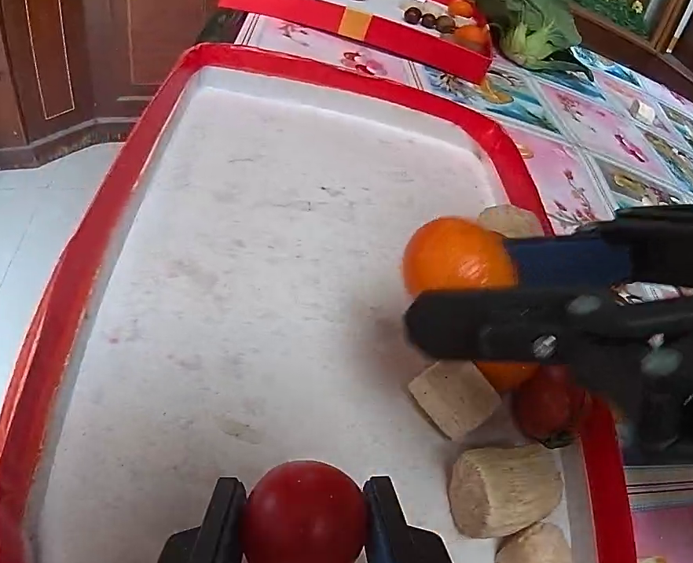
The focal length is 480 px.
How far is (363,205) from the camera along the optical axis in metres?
0.24

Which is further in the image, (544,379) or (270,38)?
(270,38)

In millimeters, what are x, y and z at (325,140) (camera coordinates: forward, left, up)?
(273, 11, 82)

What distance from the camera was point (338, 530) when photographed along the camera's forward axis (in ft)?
0.31

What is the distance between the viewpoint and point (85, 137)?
1398mm

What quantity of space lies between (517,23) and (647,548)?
0.52 meters

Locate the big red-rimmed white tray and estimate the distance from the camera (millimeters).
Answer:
[295,259], 204 millimeters

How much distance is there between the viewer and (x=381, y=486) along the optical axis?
107mm

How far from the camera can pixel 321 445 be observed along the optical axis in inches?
6.01

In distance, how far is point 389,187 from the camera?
25.9cm

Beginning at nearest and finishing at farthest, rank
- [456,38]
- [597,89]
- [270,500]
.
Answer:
[270,500], [456,38], [597,89]

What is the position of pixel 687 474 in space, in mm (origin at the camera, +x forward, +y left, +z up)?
(190, -181, -88)

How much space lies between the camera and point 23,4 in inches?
37.30

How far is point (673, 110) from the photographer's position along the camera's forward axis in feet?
2.05

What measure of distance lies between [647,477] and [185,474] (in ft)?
0.67

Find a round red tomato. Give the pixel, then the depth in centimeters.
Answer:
(303, 528), 9.1 centimeters

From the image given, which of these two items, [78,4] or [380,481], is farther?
[78,4]

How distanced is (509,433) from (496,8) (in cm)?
49.7

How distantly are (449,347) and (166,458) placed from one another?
90mm
